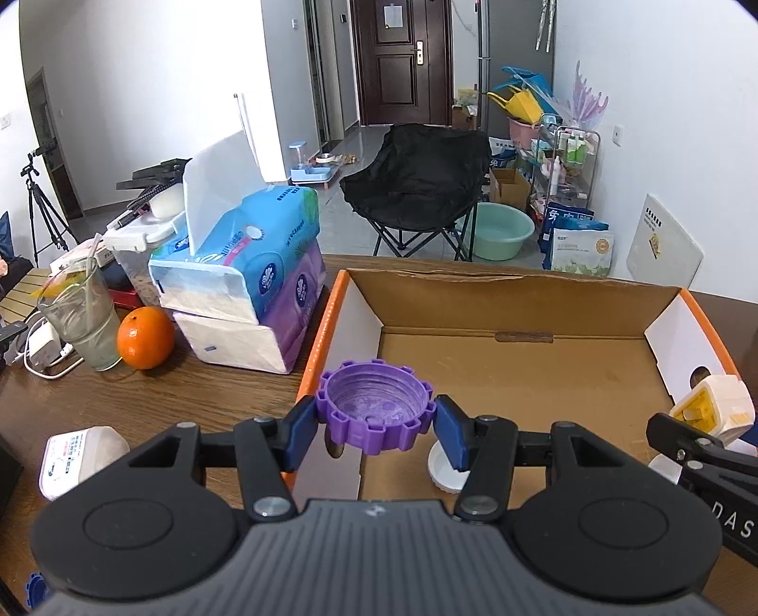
**Estimate the offset from the camera to the purple toothed lid in m, expressed along x right, y down, z forward.**
(-0.002, 0.040, 0.156)

